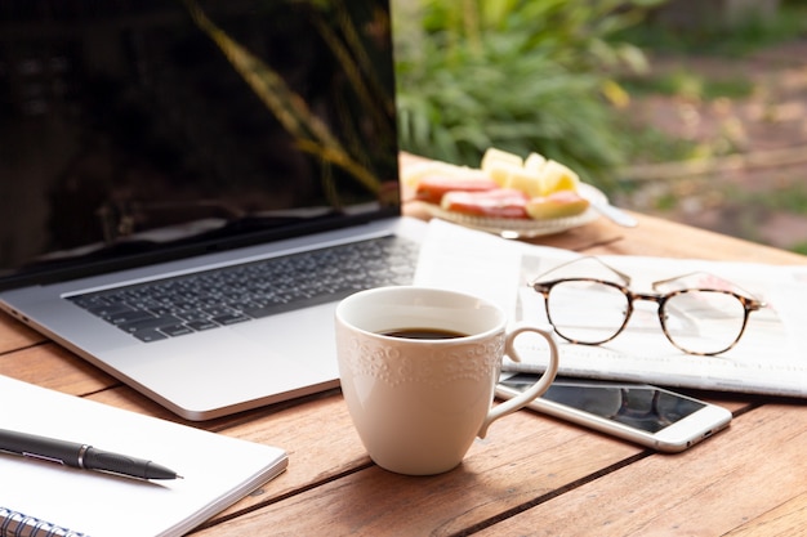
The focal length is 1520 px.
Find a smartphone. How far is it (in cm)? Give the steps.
Pixel: (623, 411)
Endpoints: (496, 385), (723, 426)
Apparent size = sqrt((723 - 496)^2 + (426 - 385)^2) = 231 px
Physical size: about 12.4 cm
Depth = focal length * physical size / apparent size = 1520 * 12.4 / 231 = 81.6 cm
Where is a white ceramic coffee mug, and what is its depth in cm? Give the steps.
Pixel: (426, 372)
Endpoints: (340, 375), (554, 372)
Apparent size = sqrt((554 - 340)^2 + (375 - 372)^2) = 214 px
Physical size: about 10.5 cm
Depth = focal length * physical size / apparent size = 1520 * 10.5 / 214 = 74.6 cm
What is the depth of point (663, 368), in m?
0.853
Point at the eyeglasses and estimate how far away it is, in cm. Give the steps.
Pixel: (674, 312)
Endpoints: (530, 286), (762, 307)
Apparent size = sqrt((762 - 530)^2 + (307 - 286)^2) = 233 px
Physical size: about 13.9 cm
Depth = focal length * physical size / apparent size = 1520 * 13.9 / 233 = 90.7 cm
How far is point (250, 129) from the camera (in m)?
1.052
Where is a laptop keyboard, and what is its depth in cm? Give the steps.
Pixel: (252, 289)
Endpoints: (68, 299), (414, 258)
Apparent size = sqrt((414 - 68)^2 + (299 - 258)^2) = 348 px
Physical size: about 22.2 cm
Depth = focal length * physical size / apparent size = 1520 * 22.2 / 348 = 97.0 cm
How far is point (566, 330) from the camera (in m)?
0.897
